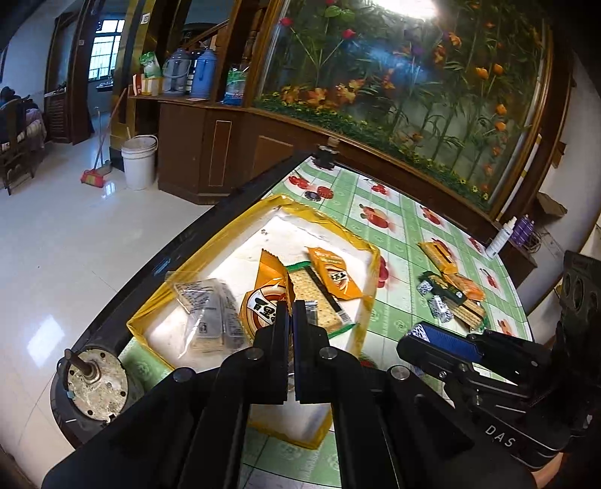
* **extra camera distance the surface at [334, 194] compared to the surface at [412, 255]:** 10.0 centimetres
* **distance from camera to the surface at [473, 143]:** 99.7 centimetres
* **larger camera distance the surface at [230, 178] or the surface at [363, 276]:** the surface at [230, 178]
